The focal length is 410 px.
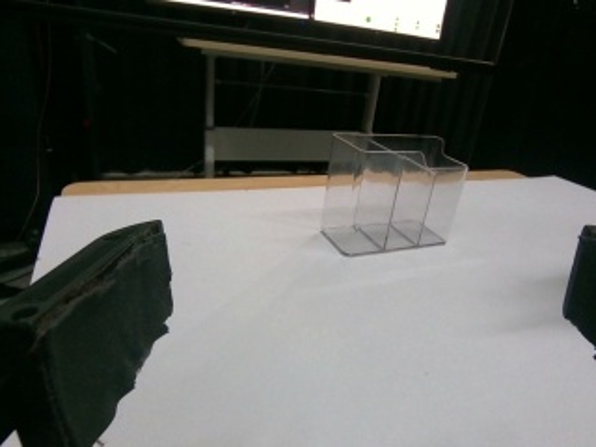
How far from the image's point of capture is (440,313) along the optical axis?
308 millimetres

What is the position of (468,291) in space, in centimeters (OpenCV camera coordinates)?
(14.9, 5.9, 34.1)

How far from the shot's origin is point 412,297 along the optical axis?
12.83 inches

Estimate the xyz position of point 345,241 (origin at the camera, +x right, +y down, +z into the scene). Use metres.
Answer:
(0.045, 0.017, 0.380)

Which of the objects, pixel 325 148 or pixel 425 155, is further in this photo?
pixel 325 148

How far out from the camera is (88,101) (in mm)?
1406

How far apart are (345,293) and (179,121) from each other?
6.692ft

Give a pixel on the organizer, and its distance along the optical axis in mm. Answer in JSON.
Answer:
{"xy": [392, 196], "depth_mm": 365}

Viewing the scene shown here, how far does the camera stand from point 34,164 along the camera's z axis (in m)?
1.35

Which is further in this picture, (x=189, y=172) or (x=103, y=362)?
(x=189, y=172)

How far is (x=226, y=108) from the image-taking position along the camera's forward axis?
6.777 ft

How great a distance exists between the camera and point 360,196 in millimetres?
355

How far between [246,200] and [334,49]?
2.788ft

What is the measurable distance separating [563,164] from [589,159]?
0.10 meters

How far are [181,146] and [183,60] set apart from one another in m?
0.44

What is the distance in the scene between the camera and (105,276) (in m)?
0.07

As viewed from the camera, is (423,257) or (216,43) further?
(216,43)

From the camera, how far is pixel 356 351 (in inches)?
10.37
